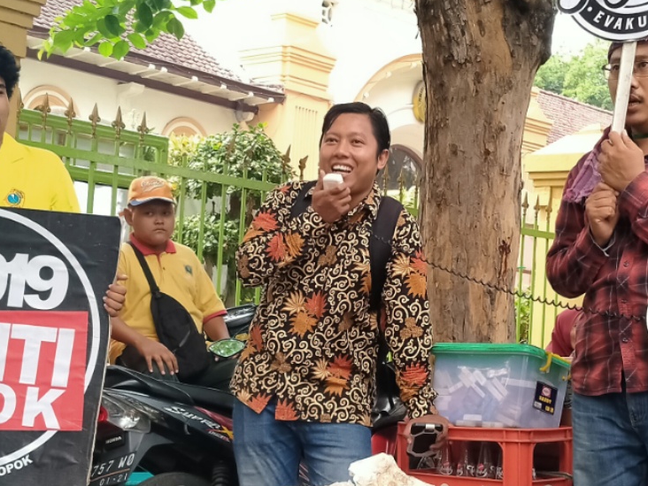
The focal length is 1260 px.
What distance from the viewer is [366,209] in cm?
422

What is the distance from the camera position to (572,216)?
12.4ft

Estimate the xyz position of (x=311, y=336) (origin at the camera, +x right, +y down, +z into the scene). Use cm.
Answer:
(-4, 31, 414)

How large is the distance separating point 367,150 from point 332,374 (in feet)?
2.42

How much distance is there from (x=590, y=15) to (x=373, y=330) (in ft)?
4.02

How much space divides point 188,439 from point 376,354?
1169 mm

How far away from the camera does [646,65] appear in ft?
11.8

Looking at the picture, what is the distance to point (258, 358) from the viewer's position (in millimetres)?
4221

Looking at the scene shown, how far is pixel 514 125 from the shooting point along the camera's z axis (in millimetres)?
5918

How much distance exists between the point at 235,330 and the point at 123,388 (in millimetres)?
901

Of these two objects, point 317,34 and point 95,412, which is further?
point 317,34

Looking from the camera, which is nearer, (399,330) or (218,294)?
(399,330)

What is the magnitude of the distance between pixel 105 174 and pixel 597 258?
356cm

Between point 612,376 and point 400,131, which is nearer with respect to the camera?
point 612,376

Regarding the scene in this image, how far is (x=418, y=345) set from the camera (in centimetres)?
408

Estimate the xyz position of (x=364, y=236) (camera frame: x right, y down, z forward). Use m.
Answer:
(0.13, -0.02, 4.17)

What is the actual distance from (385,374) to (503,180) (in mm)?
1873

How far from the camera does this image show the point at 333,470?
407 centimetres

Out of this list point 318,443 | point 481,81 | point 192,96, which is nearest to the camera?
point 318,443

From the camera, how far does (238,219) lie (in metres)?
7.36

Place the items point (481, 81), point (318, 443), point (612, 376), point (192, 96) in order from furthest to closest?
point (192, 96) > point (481, 81) > point (318, 443) > point (612, 376)

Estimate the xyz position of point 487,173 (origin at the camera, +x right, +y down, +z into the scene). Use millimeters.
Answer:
(755, -319, 5833)

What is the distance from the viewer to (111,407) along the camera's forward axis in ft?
15.9
